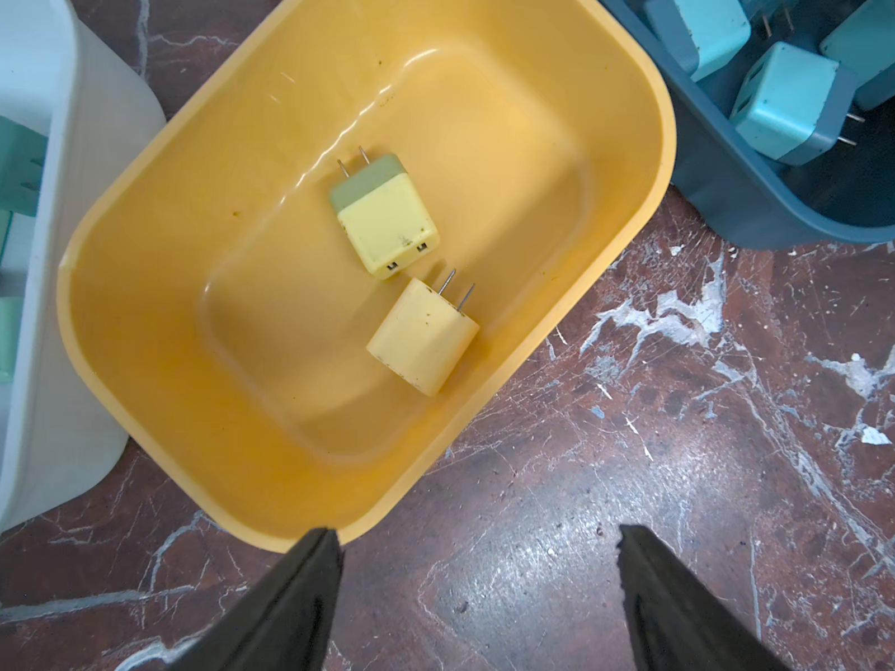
How far to go forward till I'm level with the yellow bin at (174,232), in cm? Digits only.
=> 11.5
In the wrist-mounted camera's frame, is an up or a down shift needed to point at the yellow bin?
=> up
To grab the yellow bin, do I steer left or right?
=> left
